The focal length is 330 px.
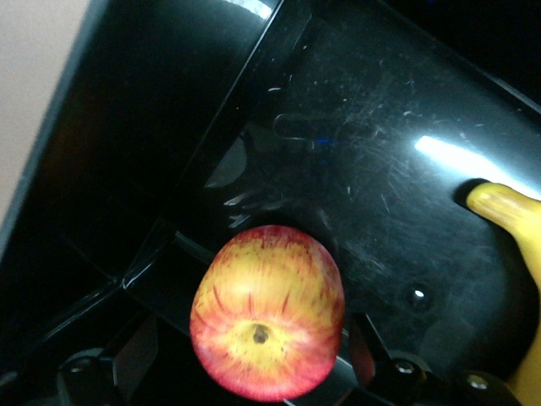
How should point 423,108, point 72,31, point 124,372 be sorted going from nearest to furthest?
point 124,372 → point 423,108 → point 72,31

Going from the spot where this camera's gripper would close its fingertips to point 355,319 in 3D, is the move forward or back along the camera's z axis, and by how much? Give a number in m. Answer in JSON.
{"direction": "back", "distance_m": 0.023}

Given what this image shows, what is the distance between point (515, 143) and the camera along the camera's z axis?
15.6 cm

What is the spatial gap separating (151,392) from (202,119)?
0.145 meters

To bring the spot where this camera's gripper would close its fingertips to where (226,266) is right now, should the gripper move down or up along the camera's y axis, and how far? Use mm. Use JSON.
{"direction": "up", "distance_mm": 38}

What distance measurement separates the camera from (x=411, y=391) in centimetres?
9.4

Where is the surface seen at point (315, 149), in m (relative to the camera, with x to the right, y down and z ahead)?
(0.022, -0.030, 0.172)

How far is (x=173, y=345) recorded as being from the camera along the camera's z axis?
20.2cm

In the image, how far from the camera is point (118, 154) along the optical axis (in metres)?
0.119

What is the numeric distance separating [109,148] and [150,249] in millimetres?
102

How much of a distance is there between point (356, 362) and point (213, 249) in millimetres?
99

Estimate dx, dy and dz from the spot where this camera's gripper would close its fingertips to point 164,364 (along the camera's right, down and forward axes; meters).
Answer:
(-0.053, 0.029, 0.024)

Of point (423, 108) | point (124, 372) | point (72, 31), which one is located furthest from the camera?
point (72, 31)

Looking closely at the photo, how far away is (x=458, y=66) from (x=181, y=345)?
217mm

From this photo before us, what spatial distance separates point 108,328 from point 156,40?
0.518 feet

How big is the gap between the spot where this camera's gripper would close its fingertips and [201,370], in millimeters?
62

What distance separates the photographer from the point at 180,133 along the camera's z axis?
0.501 feet

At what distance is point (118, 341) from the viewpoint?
121 millimetres

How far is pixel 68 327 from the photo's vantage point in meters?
0.167

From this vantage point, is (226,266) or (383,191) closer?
(226,266)

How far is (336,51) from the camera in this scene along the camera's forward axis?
0.159 m

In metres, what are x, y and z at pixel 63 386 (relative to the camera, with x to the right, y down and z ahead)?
(-0.061, 0.052, 0.095)

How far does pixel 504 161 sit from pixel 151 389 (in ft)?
0.702

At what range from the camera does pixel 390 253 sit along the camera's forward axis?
0.584 feet

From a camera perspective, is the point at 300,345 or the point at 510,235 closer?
the point at 300,345

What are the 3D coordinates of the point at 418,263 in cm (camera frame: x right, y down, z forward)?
(7.9, 3.1, 17.7)
